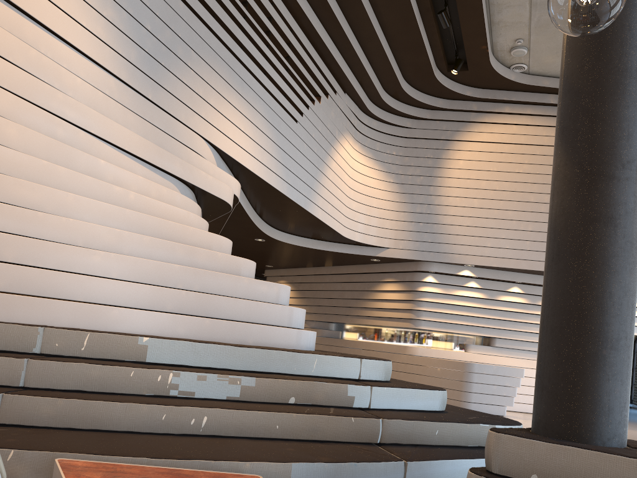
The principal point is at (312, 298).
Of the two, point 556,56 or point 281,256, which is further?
point 281,256

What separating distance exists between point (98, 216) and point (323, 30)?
536 cm

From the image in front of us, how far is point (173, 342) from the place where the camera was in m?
3.55

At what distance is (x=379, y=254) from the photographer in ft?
34.1

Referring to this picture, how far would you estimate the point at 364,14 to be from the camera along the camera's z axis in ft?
25.1

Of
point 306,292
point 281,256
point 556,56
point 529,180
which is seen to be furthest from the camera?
point 306,292

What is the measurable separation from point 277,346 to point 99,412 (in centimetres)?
155

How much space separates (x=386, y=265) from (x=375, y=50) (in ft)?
13.6

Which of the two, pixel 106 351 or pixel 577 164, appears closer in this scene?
pixel 577 164

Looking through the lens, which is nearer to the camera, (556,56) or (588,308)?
(588,308)

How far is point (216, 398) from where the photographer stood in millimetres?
3467

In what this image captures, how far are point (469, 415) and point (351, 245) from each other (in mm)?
6449

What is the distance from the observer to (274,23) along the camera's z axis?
22.5 feet

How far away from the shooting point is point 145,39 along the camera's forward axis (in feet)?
15.0

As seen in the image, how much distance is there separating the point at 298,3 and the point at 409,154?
4.19 metres

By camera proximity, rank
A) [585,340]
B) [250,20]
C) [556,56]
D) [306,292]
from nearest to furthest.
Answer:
[585,340], [250,20], [556,56], [306,292]

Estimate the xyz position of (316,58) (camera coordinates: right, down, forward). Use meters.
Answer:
(0.07, -3.52, 8.06)

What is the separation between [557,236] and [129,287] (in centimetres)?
266

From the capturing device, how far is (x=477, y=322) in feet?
35.8

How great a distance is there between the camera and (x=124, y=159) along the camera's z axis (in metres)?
4.42

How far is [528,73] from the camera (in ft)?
32.1

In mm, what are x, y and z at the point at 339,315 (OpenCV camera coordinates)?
(621, 399, 12517)

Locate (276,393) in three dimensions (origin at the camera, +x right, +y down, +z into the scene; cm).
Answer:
(-24, 63, 362)
